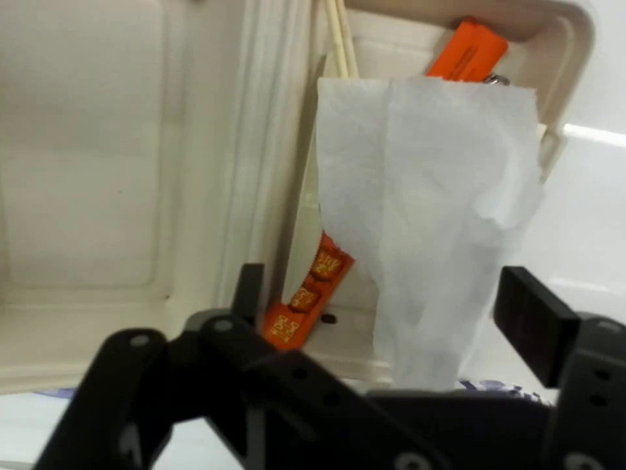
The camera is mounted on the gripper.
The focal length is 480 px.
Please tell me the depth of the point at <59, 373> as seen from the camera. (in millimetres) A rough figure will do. Roughly 253 mm
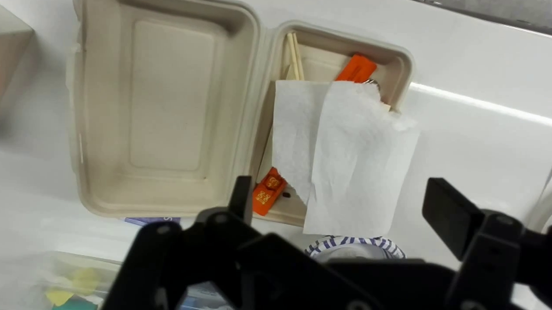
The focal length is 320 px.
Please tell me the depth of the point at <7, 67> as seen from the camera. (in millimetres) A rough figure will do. Roughly 334 mm
